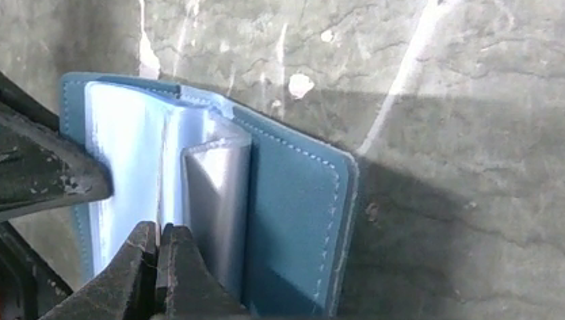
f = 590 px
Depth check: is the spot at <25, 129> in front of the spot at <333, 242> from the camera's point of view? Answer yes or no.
No

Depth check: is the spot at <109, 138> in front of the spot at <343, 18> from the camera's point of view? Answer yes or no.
No

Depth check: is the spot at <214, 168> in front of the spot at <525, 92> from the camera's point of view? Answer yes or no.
No

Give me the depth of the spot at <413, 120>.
Roughly 13.2 centimetres.

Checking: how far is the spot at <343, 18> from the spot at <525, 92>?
roughly 4.6 centimetres

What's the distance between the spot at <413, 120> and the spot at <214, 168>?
Looks like 5.0 centimetres.

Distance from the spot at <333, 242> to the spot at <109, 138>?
10.6 centimetres or so.

